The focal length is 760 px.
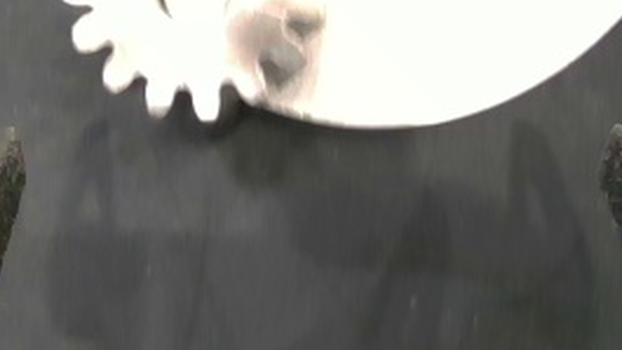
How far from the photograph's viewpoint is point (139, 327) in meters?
0.191

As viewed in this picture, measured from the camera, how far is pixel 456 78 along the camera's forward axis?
0.176 meters

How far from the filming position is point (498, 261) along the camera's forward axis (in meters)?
0.186

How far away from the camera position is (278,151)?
0.602ft

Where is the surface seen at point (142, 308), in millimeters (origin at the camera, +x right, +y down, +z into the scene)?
(-43, 34, 190)

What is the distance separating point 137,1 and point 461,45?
74mm

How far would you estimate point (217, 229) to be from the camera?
18.7 cm

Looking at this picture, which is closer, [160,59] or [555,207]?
[160,59]

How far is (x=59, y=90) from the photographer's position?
18.3cm

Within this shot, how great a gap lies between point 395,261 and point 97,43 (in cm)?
8.8

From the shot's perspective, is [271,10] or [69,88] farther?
[69,88]

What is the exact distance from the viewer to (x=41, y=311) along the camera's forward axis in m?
0.191

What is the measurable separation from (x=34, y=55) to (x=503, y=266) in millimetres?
125

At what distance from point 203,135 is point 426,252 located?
6.1 cm

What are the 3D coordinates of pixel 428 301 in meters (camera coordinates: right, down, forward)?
(0.028, 0.031, 0.188)

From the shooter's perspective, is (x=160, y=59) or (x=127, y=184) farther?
(x=127, y=184)

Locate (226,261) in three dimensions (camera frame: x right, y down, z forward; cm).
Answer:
(-2.1, 2.2, 18.8)

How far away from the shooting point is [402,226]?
186 millimetres

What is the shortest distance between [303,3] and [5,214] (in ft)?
0.216

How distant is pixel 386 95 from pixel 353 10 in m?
0.020

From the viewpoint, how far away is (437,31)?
0.567ft
